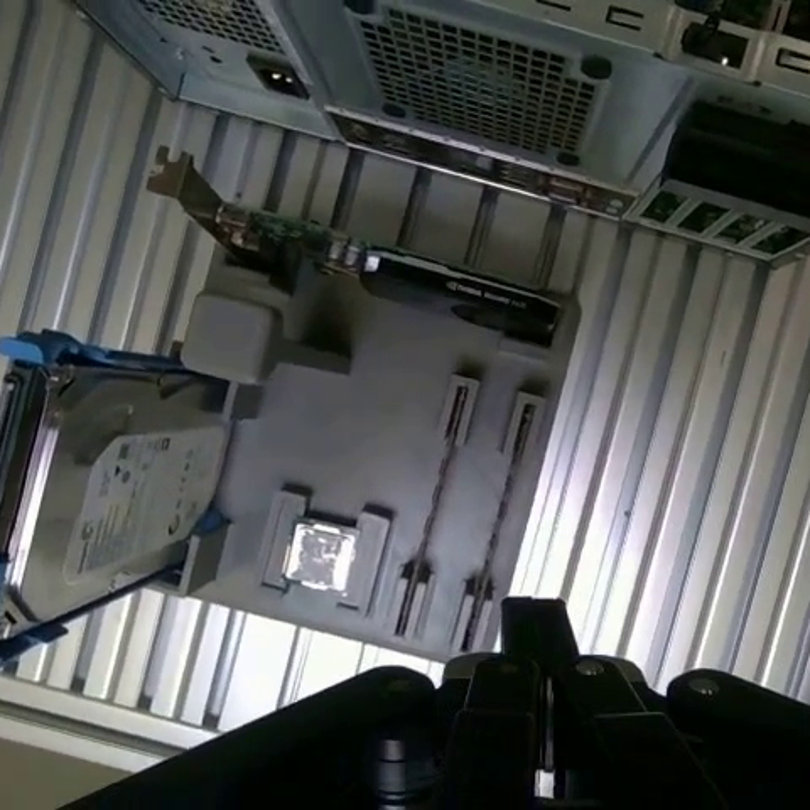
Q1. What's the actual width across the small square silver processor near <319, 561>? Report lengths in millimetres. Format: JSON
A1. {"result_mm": 36}

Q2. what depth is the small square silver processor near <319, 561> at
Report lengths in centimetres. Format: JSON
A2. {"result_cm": 36}

